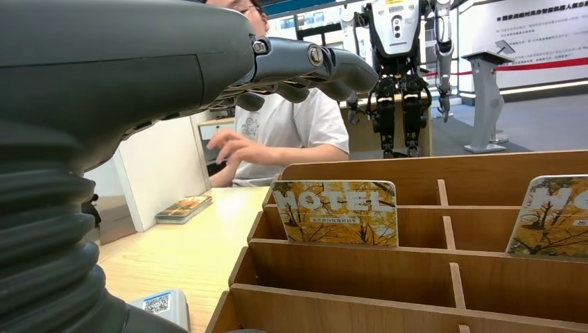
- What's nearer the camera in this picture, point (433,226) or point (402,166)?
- point (433,226)
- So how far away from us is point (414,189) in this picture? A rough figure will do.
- 0.17 metres
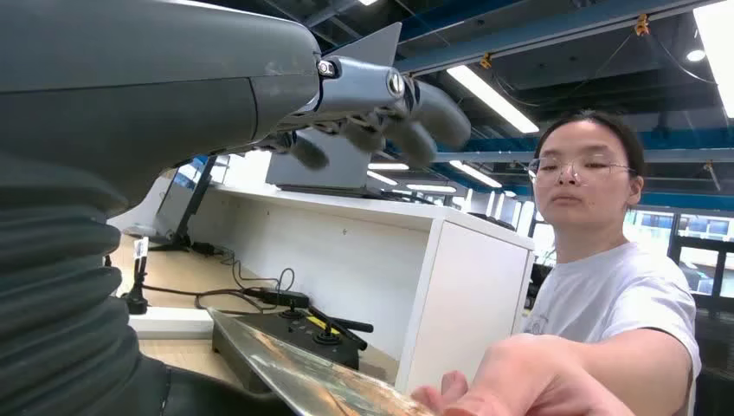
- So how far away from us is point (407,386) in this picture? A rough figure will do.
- 0.42 metres
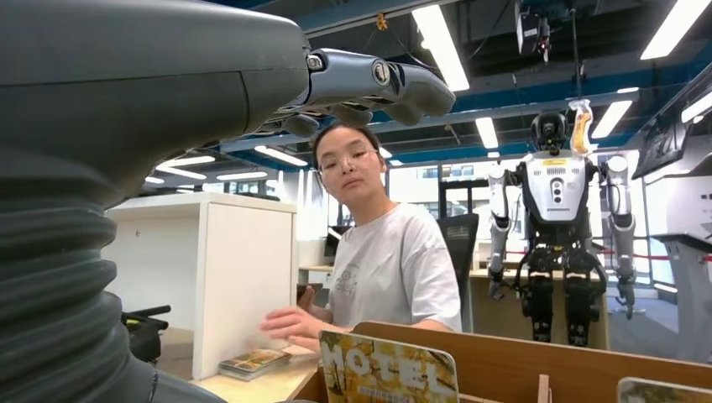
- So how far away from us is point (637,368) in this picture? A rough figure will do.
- 0.13 metres
